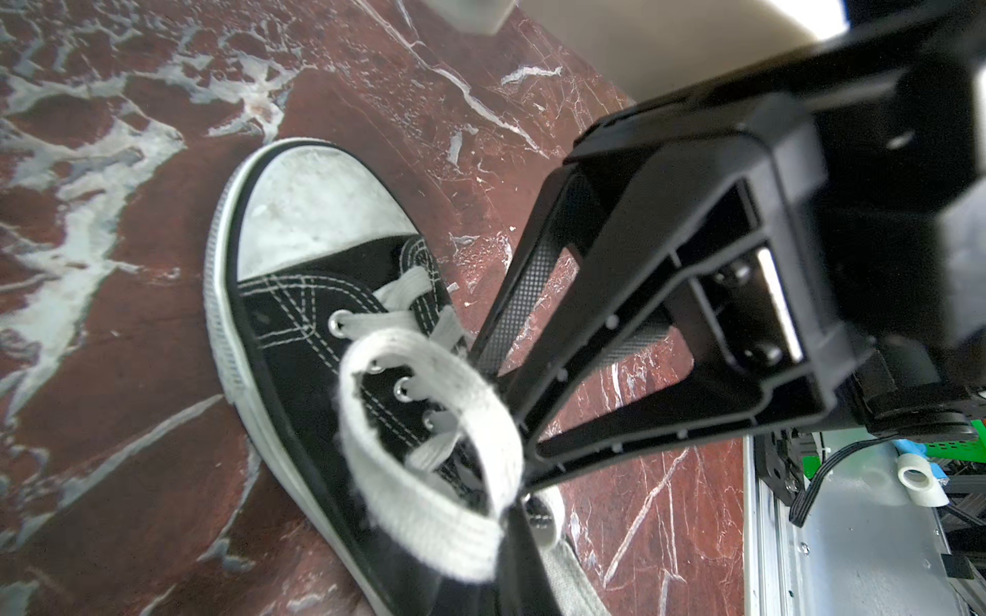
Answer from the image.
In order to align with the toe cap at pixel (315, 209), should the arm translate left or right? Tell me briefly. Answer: Left!
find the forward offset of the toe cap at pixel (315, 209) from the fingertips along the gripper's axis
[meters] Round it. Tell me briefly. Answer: 0.07 metres from the fingertips.
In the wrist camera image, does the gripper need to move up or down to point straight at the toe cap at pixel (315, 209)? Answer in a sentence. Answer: Move the hand up.
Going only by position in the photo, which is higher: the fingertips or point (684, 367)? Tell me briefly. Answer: In the photo, point (684, 367) appears higher than the fingertips.
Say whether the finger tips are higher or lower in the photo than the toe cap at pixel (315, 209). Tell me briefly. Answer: The finger tips are lower in the photo.
